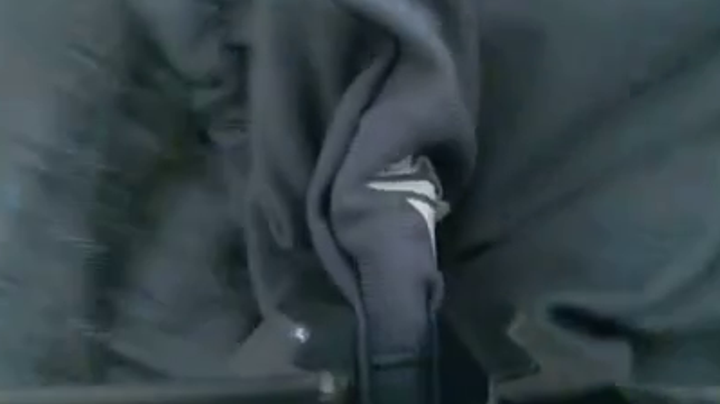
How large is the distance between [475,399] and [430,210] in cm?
3.5

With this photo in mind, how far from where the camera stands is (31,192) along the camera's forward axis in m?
0.123

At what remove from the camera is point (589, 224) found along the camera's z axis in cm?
12.0

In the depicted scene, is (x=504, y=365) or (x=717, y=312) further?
(x=717, y=312)

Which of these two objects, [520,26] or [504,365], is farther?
[520,26]

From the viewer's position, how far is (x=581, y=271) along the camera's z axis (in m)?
0.118

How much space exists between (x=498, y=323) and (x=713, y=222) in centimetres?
7.4

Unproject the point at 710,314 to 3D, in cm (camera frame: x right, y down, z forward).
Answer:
(7.0, 2.2, 12.1)

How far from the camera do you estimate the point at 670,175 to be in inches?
4.89

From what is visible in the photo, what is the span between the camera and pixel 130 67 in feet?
0.412

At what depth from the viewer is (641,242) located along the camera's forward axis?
4.72 inches

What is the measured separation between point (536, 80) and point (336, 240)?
0.053 m

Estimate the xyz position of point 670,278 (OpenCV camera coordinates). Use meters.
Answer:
(0.060, 0.015, 0.118)

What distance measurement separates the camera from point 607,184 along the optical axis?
12.2 centimetres

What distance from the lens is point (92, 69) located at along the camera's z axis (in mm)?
124

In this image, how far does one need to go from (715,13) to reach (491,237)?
72mm

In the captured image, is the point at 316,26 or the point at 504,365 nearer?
the point at 504,365

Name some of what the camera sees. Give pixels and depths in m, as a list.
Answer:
- black garment (396, 298): 0.082 m
